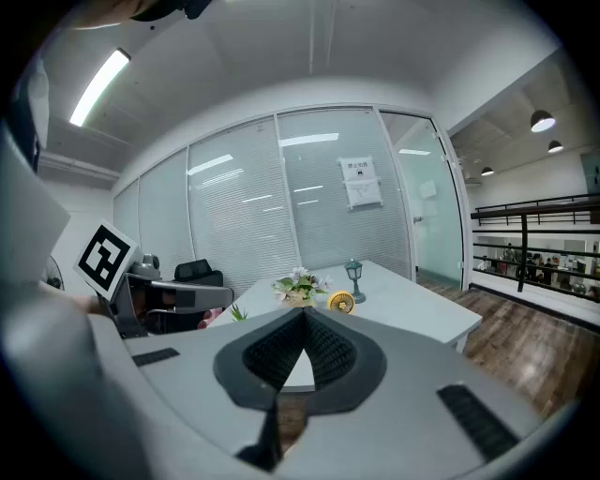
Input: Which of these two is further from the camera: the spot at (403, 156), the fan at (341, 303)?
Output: spot at (403, 156)
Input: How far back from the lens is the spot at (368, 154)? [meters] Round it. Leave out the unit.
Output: 1.2
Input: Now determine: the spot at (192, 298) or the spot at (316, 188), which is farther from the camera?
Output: spot at (316, 188)
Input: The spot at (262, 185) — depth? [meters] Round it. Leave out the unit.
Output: 1.2
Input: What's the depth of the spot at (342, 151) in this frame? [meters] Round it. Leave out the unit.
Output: 1.2
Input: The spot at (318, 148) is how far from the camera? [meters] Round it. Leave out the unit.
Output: 1.2
